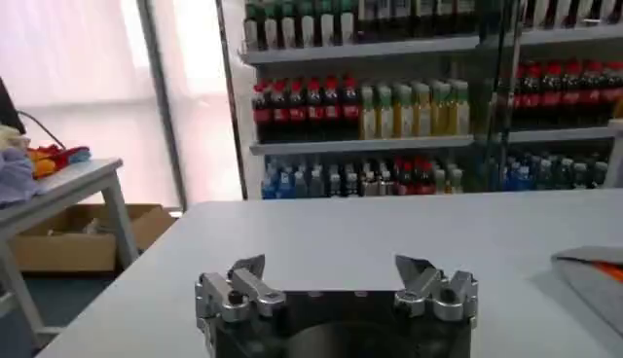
### Find the real distance, not the image one, between point (276, 96) and point (202, 168).
A. 98 centimetres
B. 46 centimetres
A. 98 centimetres

### Please report the distance between the lens and point (276, 96).
A. 253 centimetres
B. 65 centimetres
C. 128 centimetres
D. 33 centimetres
C. 128 centimetres

### If I'm looking through this camera, how far away is point (540, 121)?
A. 26 centimetres
B. 126 centimetres
C. 58 centimetres
B. 126 centimetres

